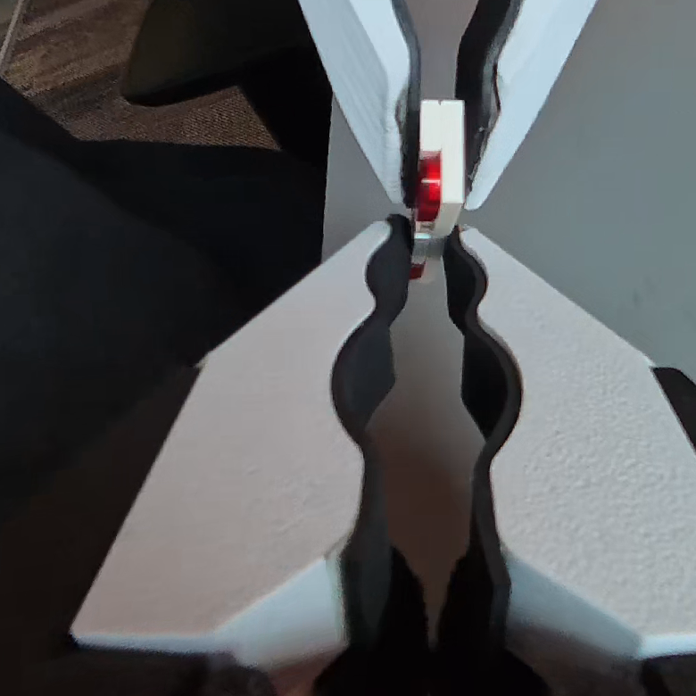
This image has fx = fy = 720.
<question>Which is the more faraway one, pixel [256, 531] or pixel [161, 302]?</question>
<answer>Looks like pixel [161, 302].</answer>
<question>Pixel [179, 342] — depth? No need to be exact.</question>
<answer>Somewhere near 281 mm.</answer>
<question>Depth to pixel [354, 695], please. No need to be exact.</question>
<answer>Its depth is about 160 mm.</answer>
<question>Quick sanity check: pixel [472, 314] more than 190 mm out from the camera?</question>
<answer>Nope</answer>
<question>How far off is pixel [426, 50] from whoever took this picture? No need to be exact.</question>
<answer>About 229 mm.</answer>
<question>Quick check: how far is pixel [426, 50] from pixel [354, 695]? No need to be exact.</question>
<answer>approx 187 mm</answer>
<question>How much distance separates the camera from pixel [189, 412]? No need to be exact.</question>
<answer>Around 92 mm.</answer>
